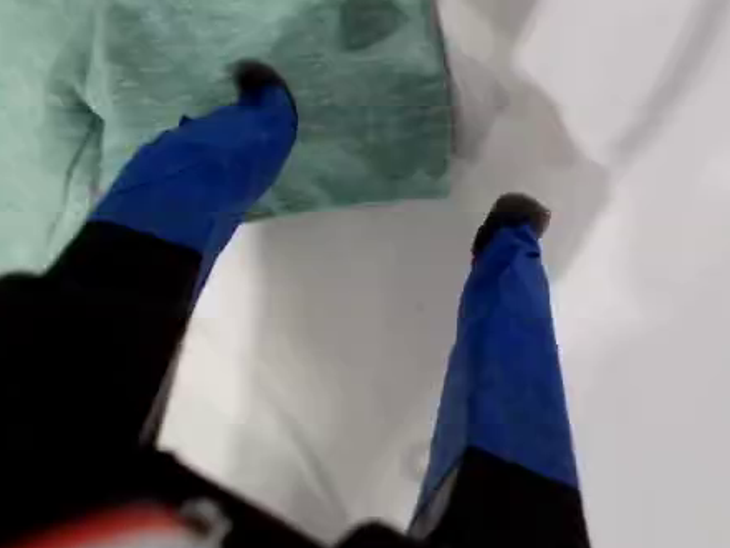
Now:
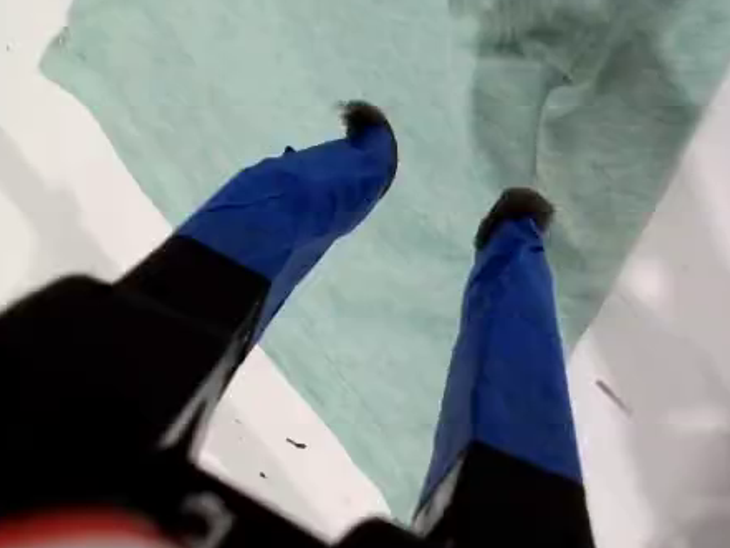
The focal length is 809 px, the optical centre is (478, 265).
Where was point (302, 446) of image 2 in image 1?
out of view
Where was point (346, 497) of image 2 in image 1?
out of view
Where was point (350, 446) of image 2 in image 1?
out of view
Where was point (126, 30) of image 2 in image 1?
out of view
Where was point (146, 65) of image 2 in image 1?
out of view
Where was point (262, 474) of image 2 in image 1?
out of view
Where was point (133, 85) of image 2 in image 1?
out of view
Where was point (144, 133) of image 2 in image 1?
out of view
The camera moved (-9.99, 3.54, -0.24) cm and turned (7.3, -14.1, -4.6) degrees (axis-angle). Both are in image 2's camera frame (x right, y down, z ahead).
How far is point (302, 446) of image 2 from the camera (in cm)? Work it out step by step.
In image 1: out of view, so can't triangulate
Depth ~ 37.3 cm
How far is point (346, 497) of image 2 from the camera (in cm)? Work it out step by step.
In image 1: out of view, so can't triangulate
Depth ~ 36.9 cm
